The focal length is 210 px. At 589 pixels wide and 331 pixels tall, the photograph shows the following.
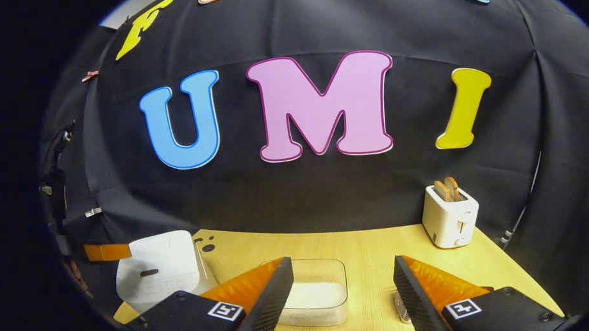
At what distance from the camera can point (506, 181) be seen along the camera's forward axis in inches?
17.84

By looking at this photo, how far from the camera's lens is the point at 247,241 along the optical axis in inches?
28.04

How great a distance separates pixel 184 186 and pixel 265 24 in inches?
24.28

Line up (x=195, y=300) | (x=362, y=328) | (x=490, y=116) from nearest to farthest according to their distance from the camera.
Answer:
(x=195, y=300) < (x=362, y=328) < (x=490, y=116)

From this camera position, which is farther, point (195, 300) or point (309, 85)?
point (309, 85)

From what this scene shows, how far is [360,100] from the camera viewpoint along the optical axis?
18.32 inches

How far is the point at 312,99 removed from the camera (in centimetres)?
47.4

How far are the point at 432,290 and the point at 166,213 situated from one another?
2.922ft

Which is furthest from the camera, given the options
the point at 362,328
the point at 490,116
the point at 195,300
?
the point at 490,116

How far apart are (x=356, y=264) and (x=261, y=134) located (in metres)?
0.481

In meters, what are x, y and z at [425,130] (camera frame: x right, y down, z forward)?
(0.364, -0.119, 0.494)

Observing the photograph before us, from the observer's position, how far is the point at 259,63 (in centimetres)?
44.2

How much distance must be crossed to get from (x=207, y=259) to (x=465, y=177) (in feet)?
3.154

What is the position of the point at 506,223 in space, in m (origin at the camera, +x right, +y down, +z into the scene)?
(0.833, 0.265, 0.467)

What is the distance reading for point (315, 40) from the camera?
414mm

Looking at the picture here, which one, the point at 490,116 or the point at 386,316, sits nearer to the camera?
the point at 386,316

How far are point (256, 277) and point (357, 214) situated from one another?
59.2 centimetres

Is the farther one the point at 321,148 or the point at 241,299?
the point at 321,148

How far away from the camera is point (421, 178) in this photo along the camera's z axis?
56.8 centimetres

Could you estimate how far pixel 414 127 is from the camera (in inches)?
19.44

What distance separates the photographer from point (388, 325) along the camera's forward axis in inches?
10.33

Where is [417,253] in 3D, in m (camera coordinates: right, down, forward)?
(0.353, 0.302, 0.482)

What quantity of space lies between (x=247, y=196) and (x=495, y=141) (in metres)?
0.878
